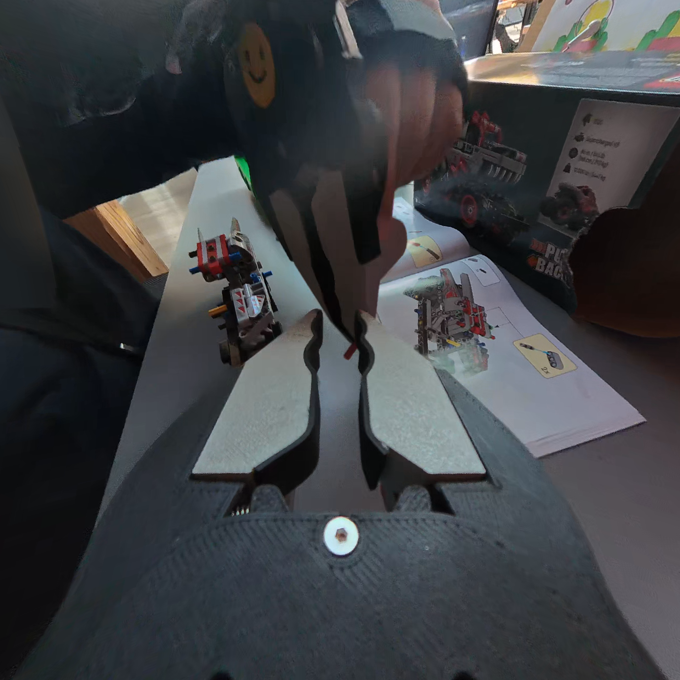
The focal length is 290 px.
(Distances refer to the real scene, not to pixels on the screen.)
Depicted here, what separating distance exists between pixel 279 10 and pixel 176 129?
0.206 metres

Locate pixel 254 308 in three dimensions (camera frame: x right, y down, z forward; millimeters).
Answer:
(-61, -23, 205)

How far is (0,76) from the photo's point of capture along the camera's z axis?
0.230ft

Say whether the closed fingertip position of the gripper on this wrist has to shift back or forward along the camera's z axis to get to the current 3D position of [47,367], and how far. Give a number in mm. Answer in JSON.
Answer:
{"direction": "forward", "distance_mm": 85}

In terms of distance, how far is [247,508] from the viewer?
0.062 meters

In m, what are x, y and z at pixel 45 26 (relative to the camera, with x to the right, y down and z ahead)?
(-0.069, -0.074, 0.067)

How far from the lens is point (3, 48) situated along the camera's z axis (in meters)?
0.067

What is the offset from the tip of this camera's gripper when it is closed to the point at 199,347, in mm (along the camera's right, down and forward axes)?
(-143, 22, 138)

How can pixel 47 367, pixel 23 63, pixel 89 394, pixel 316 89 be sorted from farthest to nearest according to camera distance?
pixel 89 394 > pixel 47 367 > pixel 316 89 > pixel 23 63

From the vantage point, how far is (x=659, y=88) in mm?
145

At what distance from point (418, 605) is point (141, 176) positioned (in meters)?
0.398

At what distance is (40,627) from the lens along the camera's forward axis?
222 mm

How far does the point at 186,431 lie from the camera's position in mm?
73

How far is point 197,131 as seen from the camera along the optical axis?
24.7 cm

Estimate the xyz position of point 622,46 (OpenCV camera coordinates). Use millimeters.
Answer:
(253, -264, 256)

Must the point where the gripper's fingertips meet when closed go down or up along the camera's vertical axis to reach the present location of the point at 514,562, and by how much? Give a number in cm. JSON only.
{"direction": "down", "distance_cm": 5.0}

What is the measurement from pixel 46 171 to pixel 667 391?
523 mm

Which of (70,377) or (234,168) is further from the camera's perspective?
(234,168)

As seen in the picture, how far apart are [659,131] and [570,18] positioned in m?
0.273

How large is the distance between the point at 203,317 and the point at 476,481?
1.064 feet

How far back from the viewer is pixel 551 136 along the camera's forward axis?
19.6cm

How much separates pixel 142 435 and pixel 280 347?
20.3 cm

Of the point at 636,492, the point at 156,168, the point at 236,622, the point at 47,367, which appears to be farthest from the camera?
the point at 156,168

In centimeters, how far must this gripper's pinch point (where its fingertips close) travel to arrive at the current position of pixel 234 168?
74.0

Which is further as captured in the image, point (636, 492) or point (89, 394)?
point (89, 394)

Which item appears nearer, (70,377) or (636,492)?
(636,492)

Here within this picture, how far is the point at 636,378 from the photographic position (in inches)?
7.51
